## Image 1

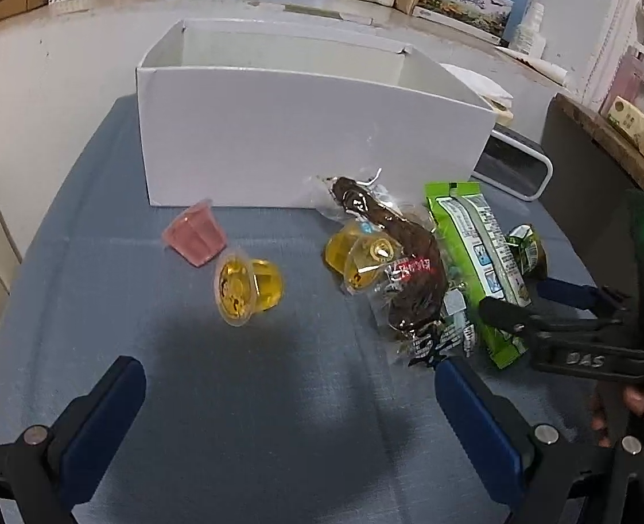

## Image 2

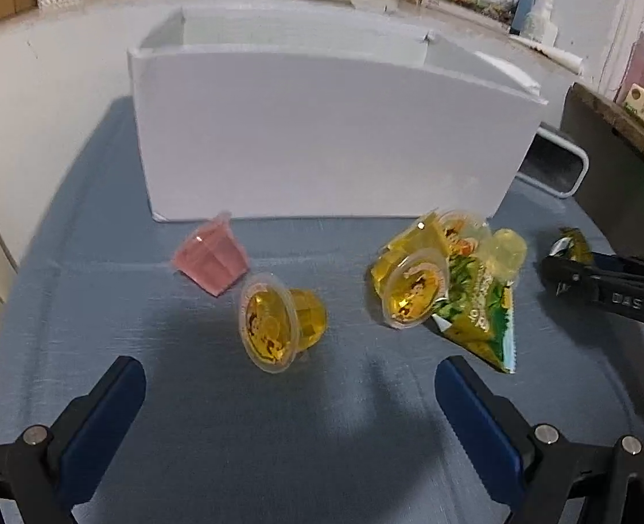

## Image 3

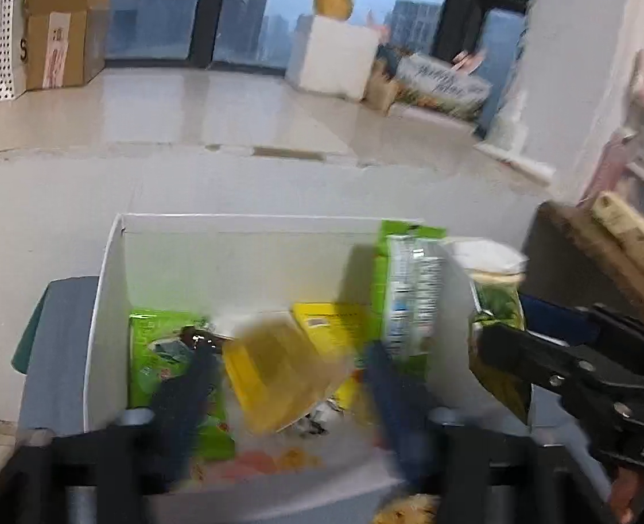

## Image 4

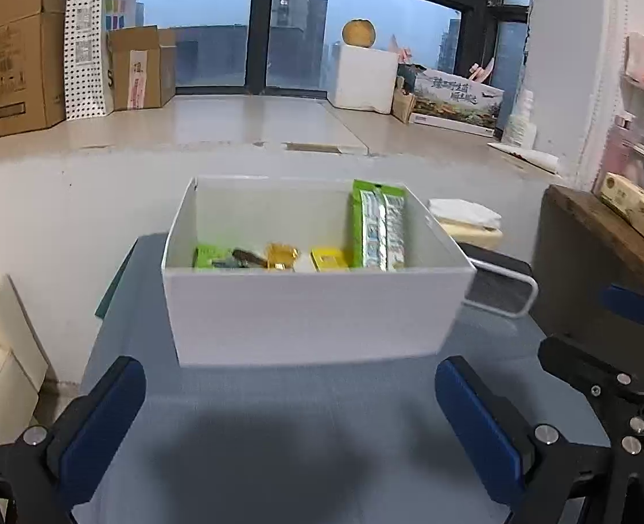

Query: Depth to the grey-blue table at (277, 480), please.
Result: 9.6 inches
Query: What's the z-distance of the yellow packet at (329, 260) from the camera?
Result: 19.2 inches
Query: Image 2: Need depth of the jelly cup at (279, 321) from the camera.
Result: 6.3 inches
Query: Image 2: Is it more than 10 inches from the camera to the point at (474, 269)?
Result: no
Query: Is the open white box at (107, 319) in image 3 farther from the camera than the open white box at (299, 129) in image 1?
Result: no
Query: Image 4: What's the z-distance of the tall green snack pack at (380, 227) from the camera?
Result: 17.2 inches
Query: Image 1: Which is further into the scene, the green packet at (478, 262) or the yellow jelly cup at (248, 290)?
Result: the green packet
